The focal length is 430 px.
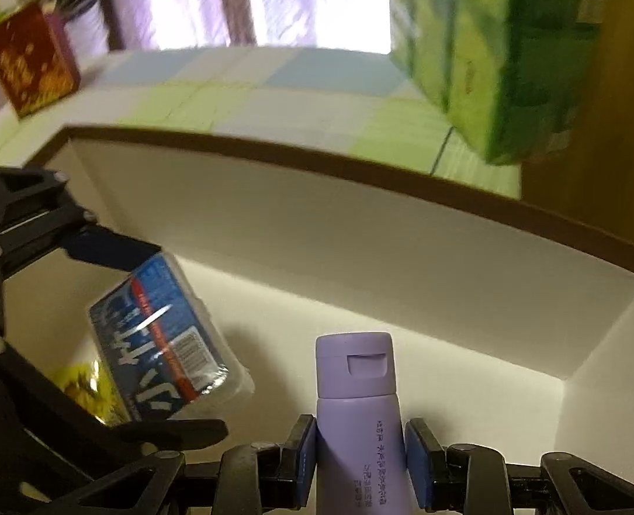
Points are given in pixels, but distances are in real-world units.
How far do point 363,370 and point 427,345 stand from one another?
0.415 feet

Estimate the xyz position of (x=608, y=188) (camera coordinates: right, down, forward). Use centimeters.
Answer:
(39.6, -11.1, 50.5)

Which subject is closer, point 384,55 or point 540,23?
point 540,23

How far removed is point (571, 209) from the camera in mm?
558

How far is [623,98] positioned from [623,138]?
6.0cm

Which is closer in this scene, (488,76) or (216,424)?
(216,424)

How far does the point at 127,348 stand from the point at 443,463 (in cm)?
14.0

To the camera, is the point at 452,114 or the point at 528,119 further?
the point at 452,114

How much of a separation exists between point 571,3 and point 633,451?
283mm

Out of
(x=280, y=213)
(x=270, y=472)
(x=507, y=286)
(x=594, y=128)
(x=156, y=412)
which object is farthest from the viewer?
(x=594, y=128)

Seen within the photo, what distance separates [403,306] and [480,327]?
0.043 m

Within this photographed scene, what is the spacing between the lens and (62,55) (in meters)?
0.501

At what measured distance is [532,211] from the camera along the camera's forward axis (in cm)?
15.7

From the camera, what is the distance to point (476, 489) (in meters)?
0.069

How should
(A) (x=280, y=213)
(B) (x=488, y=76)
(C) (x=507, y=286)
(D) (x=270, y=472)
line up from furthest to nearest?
(B) (x=488, y=76) → (A) (x=280, y=213) → (C) (x=507, y=286) → (D) (x=270, y=472)

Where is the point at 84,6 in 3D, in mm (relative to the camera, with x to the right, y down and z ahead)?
(-832, -913, 1204)

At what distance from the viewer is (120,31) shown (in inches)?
57.67

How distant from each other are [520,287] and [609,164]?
43.7 cm

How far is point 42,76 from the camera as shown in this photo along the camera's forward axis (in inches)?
19.72

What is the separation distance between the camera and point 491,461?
0.080 meters

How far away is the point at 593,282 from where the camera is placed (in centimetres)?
15.9

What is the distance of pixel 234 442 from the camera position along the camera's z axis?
0.220m

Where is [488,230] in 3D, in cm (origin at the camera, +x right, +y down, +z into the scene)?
(7.0, -1.3, 17.0)
